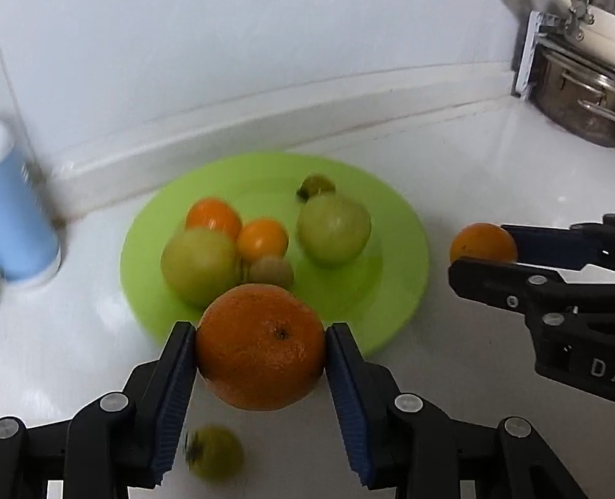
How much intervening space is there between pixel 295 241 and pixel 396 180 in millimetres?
136

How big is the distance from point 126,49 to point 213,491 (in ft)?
1.052

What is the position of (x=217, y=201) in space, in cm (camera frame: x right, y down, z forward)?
(-6.3, -3.4, 25.9)

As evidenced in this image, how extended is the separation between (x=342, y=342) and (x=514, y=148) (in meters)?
0.443

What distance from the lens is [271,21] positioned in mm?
307

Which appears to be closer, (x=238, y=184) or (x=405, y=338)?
(x=405, y=338)

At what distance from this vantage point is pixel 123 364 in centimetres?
20.7

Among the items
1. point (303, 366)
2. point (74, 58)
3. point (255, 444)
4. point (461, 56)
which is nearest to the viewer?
point (303, 366)

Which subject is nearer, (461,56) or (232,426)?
(232,426)

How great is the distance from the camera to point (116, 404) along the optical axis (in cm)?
7.2

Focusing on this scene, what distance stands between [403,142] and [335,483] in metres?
0.357

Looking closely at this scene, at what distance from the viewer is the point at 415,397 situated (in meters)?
0.082

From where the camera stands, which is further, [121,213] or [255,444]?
[121,213]

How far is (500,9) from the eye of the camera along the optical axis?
456 millimetres

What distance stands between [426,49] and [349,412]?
48.2 centimetres

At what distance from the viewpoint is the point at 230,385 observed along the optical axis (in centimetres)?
10.1

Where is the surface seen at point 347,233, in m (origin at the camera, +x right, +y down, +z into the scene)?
(0.026, -0.010, 0.243)

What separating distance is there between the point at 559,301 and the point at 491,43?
1.849 ft

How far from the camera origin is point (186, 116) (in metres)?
0.323

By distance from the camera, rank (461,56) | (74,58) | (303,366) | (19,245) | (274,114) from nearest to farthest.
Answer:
1. (303,366)
2. (19,245)
3. (74,58)
4. (274,114)
5. (461,56)

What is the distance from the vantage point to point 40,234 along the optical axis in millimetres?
226

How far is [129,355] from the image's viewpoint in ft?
0.697

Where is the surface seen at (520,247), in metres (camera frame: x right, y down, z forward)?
(0.109, 0.000, 0.170)
